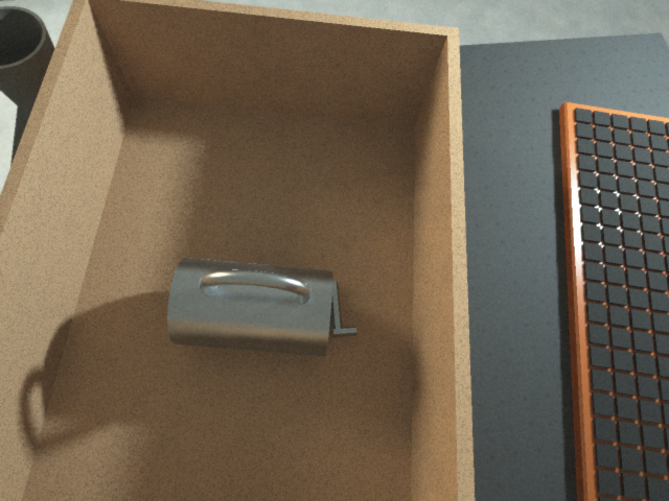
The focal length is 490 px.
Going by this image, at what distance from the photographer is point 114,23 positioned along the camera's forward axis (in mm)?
397

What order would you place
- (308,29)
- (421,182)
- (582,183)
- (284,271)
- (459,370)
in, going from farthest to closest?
(582,183)
(421,182)
(308,29)
(284,271)
(459,370)

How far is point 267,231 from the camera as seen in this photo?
17.28 inches

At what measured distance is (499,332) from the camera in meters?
0.422

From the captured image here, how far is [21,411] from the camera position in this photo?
1.108ft

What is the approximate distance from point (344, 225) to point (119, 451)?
25.6cm

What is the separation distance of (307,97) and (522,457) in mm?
365

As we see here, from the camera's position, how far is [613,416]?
0.387m

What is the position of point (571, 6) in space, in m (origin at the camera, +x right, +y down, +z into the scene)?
(0.889, -0.916, 1.826)

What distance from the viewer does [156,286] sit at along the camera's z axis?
0.413m

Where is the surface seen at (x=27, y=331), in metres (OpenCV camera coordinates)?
(-0.212, 0.056, 0.336)

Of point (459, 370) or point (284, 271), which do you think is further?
point (284, 271)

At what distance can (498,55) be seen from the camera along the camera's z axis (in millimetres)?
540

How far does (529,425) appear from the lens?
0.394 m

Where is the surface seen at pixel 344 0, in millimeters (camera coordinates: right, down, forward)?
(36, -905, 1759)

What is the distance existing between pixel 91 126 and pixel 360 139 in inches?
9.46

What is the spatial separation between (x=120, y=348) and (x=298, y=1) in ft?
5.458

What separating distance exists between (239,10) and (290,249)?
0.648ft

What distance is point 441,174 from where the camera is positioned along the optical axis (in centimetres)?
36.3

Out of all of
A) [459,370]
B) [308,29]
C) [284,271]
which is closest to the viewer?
[459,370]

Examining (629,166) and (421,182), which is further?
(629,166)

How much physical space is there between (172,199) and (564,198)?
1.219 ft
